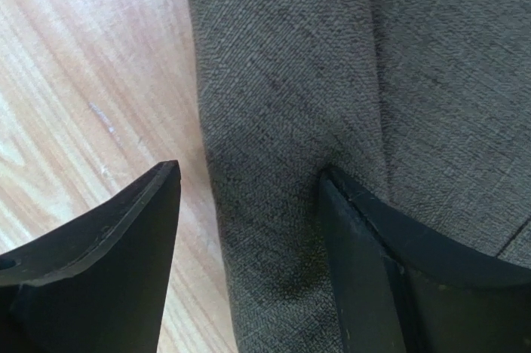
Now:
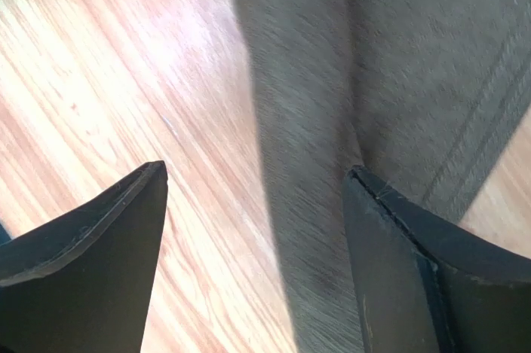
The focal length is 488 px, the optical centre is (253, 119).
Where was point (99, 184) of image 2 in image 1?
[0, 195]
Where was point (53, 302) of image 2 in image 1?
on the gripper
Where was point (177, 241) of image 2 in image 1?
hidden
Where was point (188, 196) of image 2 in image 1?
hidden
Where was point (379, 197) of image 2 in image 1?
on the gripper
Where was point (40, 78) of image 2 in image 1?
out of view
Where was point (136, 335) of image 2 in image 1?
on the gripper
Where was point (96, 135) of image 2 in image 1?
out of view
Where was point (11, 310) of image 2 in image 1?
on the gripper
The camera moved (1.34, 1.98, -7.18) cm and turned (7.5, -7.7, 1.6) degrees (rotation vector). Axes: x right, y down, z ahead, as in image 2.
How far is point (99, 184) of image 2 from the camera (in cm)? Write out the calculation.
In image 1: (0, 195)
Lens distortion: small
With the camera's turn undone = (0, 195) rotated by (-7.5, 7.7, -1.6) degrees = (75, 262)
Parallax in y = 262 − 184 = 78 px
Pixels from centre = 262 − 119 = 143 px
Depth = (focal length × move down − pixels from centre × move ahead) ÷ parallax = (488 × 1.98 − 143 × (-7.18)) ÷ 78 = (966.24 − (-1026.74)) ÷ 78 = 1992.98 ÷ 78 = 25.6 cm
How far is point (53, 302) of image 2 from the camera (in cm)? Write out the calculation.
In image 1: it moves with the camera, so can't triangulate
Depth ≈ 6.9 cm
